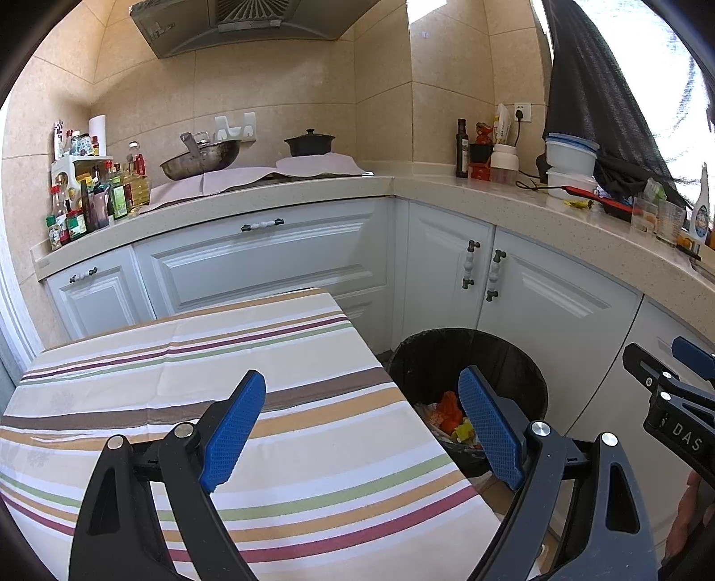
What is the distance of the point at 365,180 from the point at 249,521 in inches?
31.05

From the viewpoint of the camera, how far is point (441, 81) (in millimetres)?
731

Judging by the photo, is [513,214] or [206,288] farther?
[206,288]

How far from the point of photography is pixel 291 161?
31.28 inches

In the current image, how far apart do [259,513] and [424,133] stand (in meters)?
1.04

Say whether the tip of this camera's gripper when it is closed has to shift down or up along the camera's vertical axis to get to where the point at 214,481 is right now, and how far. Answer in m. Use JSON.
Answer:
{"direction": "down", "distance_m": 0.018}

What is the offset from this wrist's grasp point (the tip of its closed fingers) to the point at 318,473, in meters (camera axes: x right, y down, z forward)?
(-0.036, 0.114, 0.069)

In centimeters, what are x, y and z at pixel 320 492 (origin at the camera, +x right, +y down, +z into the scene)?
(-3.3, 15.8, 18.3)

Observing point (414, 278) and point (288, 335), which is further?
point (414, 278)

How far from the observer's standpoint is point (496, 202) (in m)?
0.45

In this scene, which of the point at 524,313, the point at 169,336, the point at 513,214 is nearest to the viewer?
the point at 169,336

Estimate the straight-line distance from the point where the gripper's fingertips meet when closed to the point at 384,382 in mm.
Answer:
178

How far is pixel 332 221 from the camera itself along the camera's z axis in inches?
30.21

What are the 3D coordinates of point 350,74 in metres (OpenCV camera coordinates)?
(-0.052, -1.092, 0.996)

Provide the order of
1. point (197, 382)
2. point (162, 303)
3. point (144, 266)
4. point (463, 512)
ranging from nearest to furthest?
point (463, 512)
point (197, 382)
point (144, 266)
point (162, 303)

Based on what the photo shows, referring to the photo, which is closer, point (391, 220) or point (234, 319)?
point (234, 319)

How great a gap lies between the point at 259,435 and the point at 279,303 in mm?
268

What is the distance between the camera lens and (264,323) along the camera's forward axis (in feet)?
1.34

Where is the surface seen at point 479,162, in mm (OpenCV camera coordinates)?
(450, -525, 877)

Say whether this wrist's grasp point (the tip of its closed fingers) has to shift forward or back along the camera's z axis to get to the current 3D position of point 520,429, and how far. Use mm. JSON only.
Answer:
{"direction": "back", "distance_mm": 61}

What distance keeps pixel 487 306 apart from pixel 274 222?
22.48 inches

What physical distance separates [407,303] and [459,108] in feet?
2.54

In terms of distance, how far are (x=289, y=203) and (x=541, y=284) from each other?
24.59 inches

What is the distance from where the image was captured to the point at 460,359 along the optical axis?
501 millimetres

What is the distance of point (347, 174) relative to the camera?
0.75 metres

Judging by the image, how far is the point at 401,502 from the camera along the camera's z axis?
174mm

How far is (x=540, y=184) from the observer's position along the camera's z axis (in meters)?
0.74
